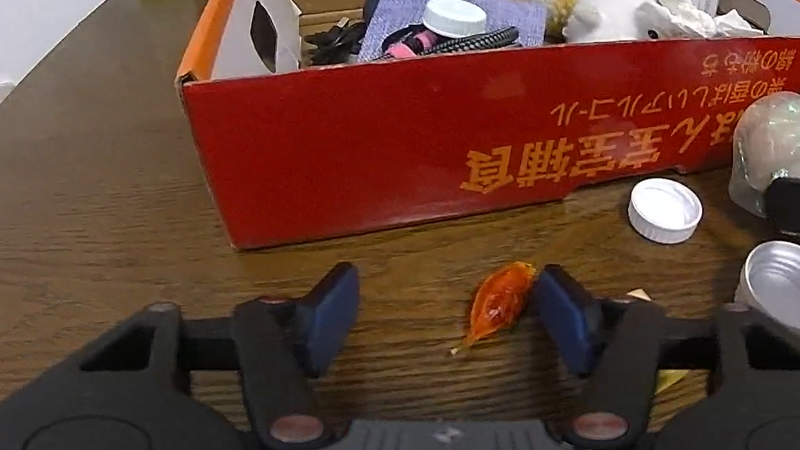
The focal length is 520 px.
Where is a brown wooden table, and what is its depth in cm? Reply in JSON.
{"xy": [73, 211], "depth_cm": 20.0}
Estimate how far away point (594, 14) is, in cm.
25.8
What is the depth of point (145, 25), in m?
0.40
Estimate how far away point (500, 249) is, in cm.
19.0
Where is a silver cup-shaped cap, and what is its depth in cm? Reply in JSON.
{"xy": [794, 285], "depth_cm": 15.5}
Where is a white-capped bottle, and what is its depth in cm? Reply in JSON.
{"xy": [454, 17], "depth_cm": 23.5}
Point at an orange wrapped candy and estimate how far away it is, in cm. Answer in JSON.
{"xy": [501, 301], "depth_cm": 15.7}
